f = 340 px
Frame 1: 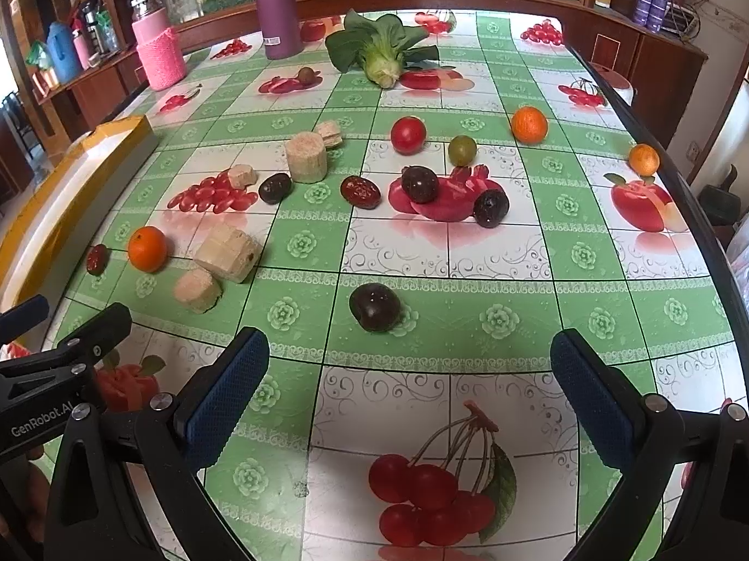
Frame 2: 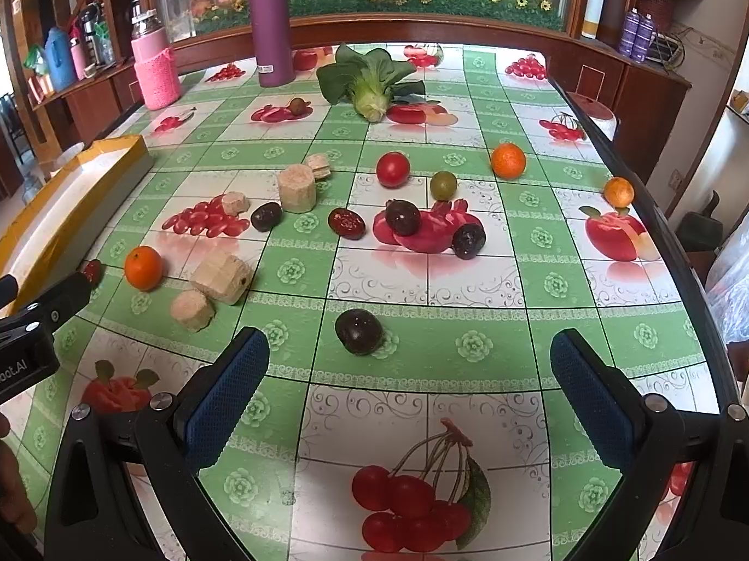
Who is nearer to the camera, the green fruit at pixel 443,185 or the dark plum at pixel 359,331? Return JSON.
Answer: {"result": "dark plum"}
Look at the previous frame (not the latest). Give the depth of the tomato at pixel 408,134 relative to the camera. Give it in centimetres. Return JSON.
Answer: {"result_cm": 26.5}
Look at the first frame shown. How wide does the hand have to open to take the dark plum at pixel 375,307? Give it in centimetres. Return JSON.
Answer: {"result_cm": 2.5}
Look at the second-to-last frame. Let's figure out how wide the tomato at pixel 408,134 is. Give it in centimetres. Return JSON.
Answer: {"result_cm": 3.1}
